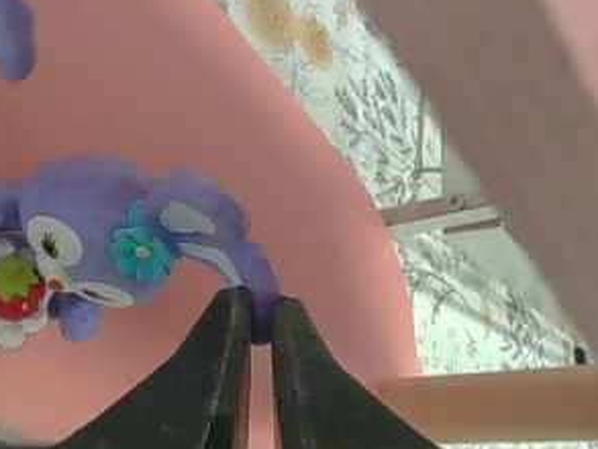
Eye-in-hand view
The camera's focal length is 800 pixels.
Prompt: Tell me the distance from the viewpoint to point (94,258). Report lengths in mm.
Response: It's 167 mm away.

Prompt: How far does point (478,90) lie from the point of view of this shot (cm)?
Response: The depth is 7.4 cm.

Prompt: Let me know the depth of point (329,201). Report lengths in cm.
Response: 35.1 cm from the camera.

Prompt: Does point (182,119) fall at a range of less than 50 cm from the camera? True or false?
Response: True.

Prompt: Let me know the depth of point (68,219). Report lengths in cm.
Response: Roughly 16.5 cm.

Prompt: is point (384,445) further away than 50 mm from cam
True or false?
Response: True.

